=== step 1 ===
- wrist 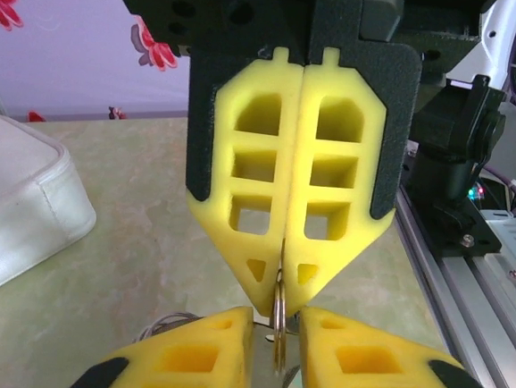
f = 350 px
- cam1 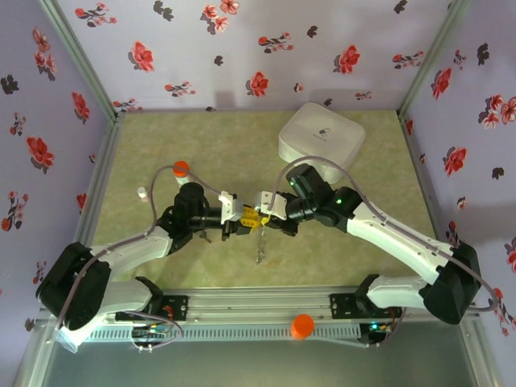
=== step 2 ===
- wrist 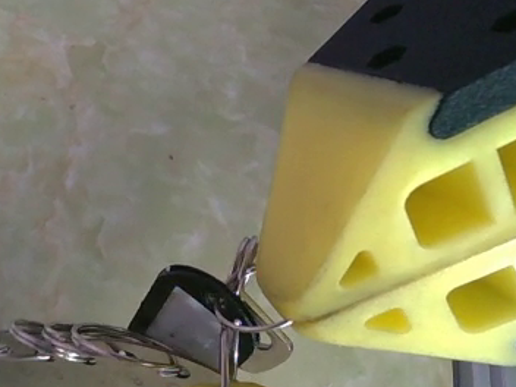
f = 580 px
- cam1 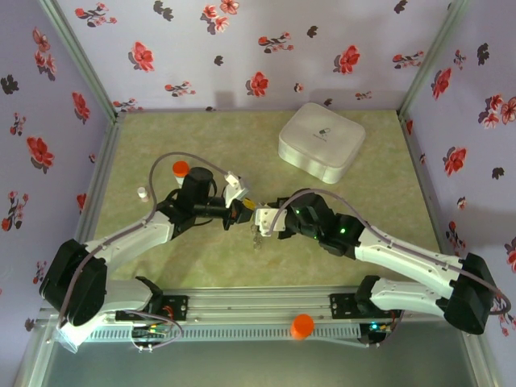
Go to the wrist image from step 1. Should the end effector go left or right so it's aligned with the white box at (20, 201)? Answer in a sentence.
In the photo, the white box at (20, 201) is found to the left of the gripper.

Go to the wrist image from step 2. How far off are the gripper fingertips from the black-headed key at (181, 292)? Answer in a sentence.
Measured from the fingertips, the black-headed key at (181, 292) is 0.022 m away.

